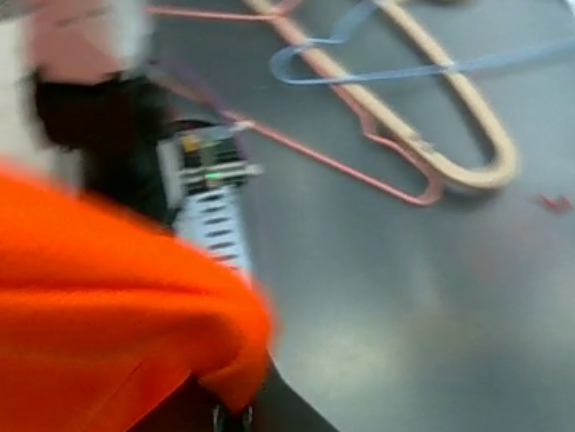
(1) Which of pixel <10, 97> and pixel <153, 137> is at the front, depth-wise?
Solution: Pixel <153, 137>.
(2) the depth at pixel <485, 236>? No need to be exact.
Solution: 0.51 m.
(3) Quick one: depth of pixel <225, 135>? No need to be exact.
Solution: 0.53 m.
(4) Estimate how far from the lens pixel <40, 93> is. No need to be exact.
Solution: 0.37 m.
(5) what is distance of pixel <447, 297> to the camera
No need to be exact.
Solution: 0.48 m.
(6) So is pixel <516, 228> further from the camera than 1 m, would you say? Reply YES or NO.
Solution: NO.
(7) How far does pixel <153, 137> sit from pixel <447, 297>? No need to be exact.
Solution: 0.25 m.
